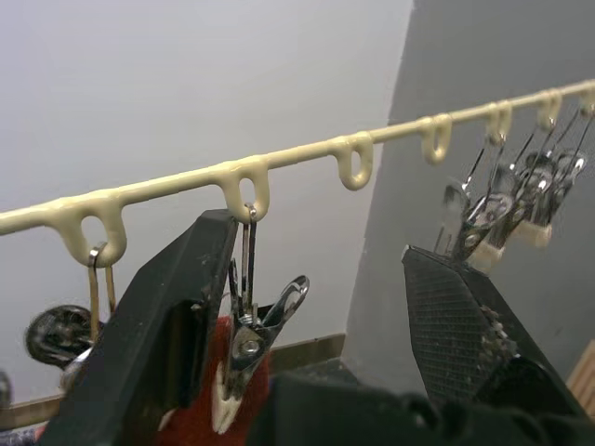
Input: How far away does point (125,296) sit from the point where this was shot, in mm?
Output: I'd say 67 millimetres.
Input: What's the depth of point (456,394) in this frame, in mm?
Output: 72 millimetres or so.
Input: Is point (440,315) nearer than 60 millimetres to the camera or not?
Output: Nope.
Input: In terms of distance to the camera, which is greater: point (204,177) or point (450,310)?
Output: Point (204,177), I'd say.
Input: Give me the range from the camera to point (491,369). I need it in mm.
Output: Estimated at 66 millimetres.
Input: the depth at point (511,323), in mm?
Output: I'd estimate 69 millimetres.
